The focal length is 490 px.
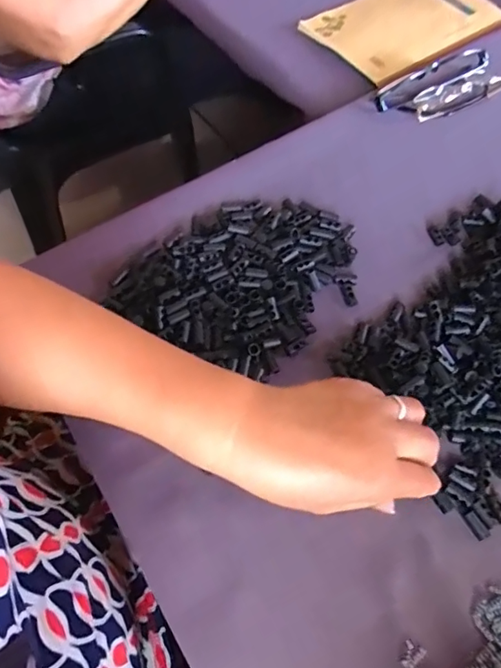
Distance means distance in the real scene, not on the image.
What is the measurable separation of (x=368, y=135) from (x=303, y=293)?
19.7 cm

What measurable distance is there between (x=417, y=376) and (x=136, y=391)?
0.20 metres

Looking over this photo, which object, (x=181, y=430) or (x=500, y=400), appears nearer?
(x=181, y=430)

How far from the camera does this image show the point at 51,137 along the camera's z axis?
0.76 metres

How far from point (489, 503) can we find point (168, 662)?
0.829ft

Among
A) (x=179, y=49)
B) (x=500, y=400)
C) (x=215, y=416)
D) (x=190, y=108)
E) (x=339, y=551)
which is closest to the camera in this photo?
(x=215, y=416)

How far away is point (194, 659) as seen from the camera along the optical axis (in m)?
0.29

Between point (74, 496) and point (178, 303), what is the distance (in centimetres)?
17.9

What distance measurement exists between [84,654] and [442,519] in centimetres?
23.1

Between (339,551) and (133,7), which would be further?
(133,7)

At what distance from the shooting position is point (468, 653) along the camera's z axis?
0.984 feet

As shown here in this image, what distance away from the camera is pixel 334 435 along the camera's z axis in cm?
27.4

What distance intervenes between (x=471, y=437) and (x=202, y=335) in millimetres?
207

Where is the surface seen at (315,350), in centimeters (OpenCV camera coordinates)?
(5.0, 1.3, 38.2)

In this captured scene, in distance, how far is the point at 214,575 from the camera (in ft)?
1.01

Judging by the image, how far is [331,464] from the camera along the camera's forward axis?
0.27 metres

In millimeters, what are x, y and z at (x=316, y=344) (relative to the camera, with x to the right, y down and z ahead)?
(52, 8, 385)

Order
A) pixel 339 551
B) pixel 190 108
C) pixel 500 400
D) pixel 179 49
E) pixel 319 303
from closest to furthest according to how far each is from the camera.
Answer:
pixel 339 551 → pixel 500 400 → pixel 319 303 → pixel 179 49 → pixel 190 108

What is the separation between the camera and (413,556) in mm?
320

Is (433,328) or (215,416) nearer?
(215,416)

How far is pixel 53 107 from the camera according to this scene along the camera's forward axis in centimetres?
71.1

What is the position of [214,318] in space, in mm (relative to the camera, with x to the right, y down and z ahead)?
(-28, -12, 378)

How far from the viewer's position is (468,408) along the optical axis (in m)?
0.36
